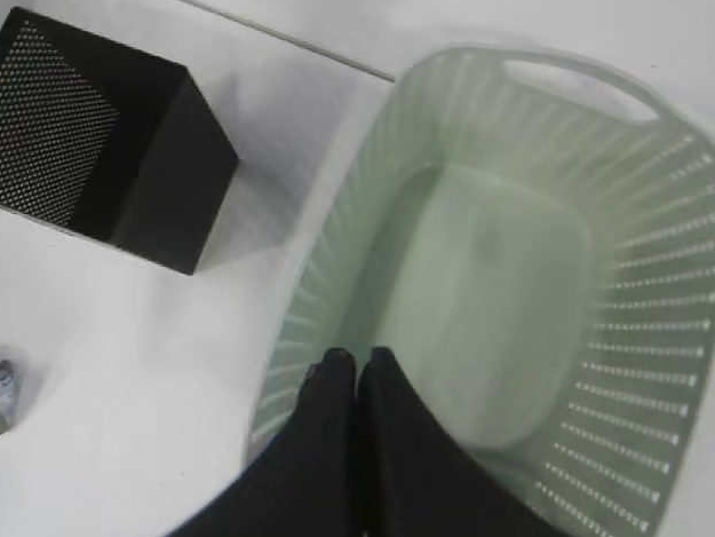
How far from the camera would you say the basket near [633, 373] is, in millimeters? around 254 millimeters
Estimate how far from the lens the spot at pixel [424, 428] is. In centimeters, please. around 8.6 centimeters
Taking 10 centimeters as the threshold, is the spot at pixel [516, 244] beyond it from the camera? yes
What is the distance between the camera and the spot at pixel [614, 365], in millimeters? around 269 millimeters
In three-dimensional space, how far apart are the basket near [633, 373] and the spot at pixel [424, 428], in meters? around 0.204 meters
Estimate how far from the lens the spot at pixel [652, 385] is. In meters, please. around 0.239 meters
